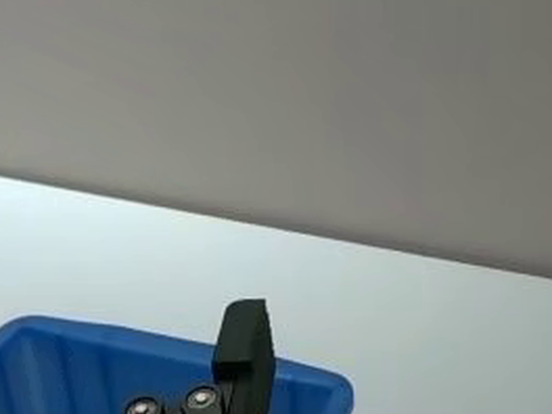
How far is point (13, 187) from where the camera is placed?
0.690m

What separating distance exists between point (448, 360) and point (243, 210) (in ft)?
0.704

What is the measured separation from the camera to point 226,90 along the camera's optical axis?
1.954 feet

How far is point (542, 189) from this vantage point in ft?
1.738

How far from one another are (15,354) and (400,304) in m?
0.229

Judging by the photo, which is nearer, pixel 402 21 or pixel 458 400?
pixel 458 400

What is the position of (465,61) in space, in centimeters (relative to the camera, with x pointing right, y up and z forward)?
(12.0, 9.2, 51.0)

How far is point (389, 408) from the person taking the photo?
46.3 centimetres

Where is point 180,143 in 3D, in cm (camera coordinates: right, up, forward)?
(-6.9, 4.9, 63.4)

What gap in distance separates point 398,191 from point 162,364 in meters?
0.233

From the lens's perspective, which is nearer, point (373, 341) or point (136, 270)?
point (373, 341)

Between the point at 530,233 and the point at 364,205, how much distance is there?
4.69 inches

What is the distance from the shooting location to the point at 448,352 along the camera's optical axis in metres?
0.498

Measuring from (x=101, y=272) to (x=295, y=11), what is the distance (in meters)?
0.219

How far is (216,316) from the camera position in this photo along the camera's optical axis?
54.3 cm

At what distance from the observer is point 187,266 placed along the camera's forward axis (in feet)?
1.933

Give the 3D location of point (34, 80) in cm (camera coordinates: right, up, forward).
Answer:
(-18.2, 9.9, 66.2)

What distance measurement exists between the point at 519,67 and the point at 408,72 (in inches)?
2.90

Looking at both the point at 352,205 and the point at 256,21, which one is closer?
the point at 256,21

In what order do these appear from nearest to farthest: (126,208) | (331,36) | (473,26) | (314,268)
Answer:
(473,26) < (331,36) < (314,268) < (126,208)

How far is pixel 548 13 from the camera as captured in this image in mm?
473

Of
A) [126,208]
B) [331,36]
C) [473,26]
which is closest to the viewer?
[473,26]

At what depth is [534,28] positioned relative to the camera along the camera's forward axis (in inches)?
18.94
